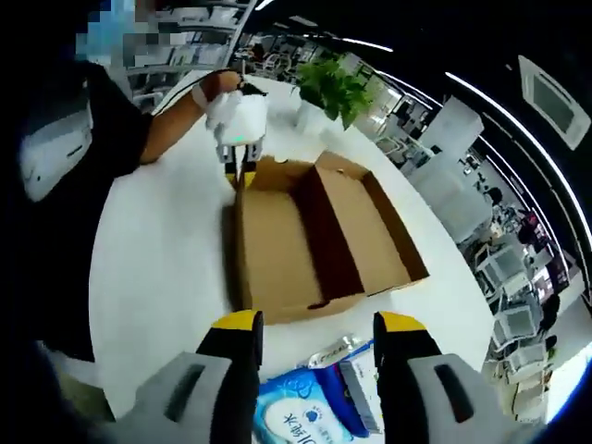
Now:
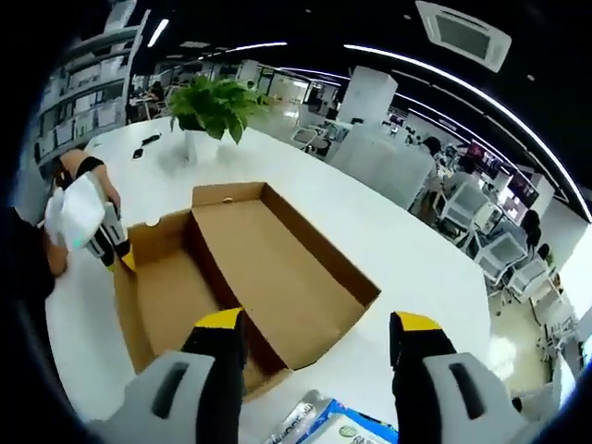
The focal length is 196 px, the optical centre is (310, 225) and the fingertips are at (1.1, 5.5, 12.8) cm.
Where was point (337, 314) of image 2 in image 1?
[397, 277]
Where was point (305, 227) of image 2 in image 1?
[393, 214]
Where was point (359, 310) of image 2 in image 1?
[408, 281]
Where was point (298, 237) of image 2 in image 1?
[384, 219]
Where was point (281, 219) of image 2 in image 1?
[375, 203]
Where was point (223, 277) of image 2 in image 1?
[339, 227]
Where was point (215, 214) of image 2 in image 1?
[331, 176]
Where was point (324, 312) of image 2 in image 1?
[390, 271]
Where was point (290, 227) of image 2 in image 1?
[381, 210]
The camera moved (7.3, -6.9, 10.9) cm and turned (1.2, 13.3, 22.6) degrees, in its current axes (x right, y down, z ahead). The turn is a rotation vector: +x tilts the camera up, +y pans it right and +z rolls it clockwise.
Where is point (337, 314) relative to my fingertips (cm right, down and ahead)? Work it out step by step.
Match in image 1: (397, 277)
Lens distortion: too large to triangulate
Depth by eye ≈ 23.5 cm
Right of the camera ≈ 3.5 cm
Down from the camera ≈ 11.7 cm
Offset = (right, down, depth) - fingertips = (3.5, 11.7, 23.5) - (1.1, 5.5, 12.8) = (2.4, 6.2, 10.7) cm
Would the fingertips close on that exact spot? no
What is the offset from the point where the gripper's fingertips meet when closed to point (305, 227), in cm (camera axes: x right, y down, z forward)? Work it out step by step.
Match in image 1: (393, 214)
Lens distortion: too large to triangulate
Depth by eye ≈ 32.5 cm
Right of the camera = (x - centre x) · depth / focal length = (305 - 310) · 32.5 / 196 = -0.8 cm
Down from the camera = (y - centre y) · depth / focal length = (227 - 225) · 32.5 / 196 = 0.3 cm
Offset = (right, down, depth) - fingertips = (-0.8, 0.3, 32.5) - (1.1, 5.5, 12.8) = (-1.9, -5.2, 19.7) cm
Would the fingertips close on that exact spot? no
